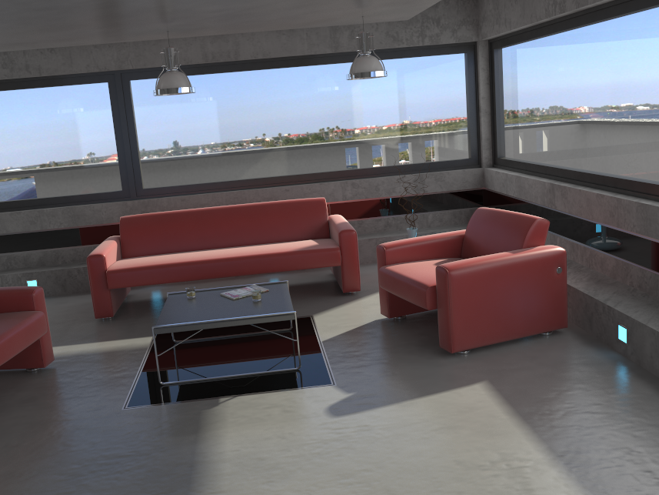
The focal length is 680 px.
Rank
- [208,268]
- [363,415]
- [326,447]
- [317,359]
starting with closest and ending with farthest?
[326,447] → [363,415] → [317,359] → [208,268]

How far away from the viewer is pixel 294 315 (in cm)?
483

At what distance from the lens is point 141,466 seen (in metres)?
3.70

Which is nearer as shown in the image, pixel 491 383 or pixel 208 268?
pixel 491 383

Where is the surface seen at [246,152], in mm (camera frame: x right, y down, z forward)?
(-994, -1131, 8103)

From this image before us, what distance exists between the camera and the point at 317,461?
3636 mm

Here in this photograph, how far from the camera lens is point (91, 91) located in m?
7.76

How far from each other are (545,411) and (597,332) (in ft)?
4.37

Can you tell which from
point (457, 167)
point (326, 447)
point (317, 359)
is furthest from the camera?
point (457, 167)

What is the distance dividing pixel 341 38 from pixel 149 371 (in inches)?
180

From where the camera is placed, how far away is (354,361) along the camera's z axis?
5014mm

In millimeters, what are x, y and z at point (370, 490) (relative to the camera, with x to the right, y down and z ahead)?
(196, 1175, 3328)

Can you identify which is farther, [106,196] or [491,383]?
[106,196]

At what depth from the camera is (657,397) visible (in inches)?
161

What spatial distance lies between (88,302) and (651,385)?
5.47 metres

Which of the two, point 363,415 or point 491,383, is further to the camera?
point 491,383

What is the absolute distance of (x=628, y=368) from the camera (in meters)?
4.54

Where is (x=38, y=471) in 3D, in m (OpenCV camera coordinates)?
(-1.61, 1.24, 3.73)

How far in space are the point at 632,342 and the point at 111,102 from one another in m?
5.96

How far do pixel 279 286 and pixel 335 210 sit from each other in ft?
9.01

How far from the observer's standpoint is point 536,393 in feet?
14.0

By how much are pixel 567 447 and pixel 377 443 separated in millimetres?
986

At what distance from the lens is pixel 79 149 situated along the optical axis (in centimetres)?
786
